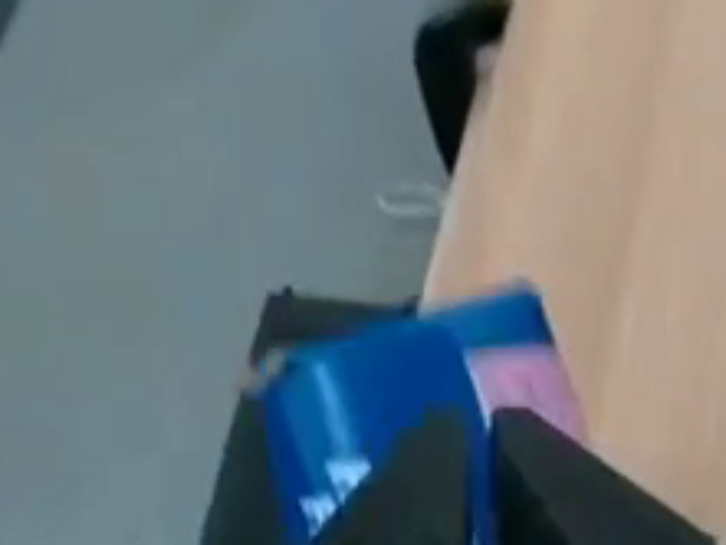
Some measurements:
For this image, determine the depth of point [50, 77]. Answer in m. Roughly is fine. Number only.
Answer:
1.63
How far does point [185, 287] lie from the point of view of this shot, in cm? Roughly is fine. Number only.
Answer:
142
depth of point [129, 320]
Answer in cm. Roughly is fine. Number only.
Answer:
142
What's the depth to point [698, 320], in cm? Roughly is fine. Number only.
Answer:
25
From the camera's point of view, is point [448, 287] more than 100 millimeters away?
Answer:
Yes
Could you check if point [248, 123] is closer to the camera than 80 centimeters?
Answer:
No
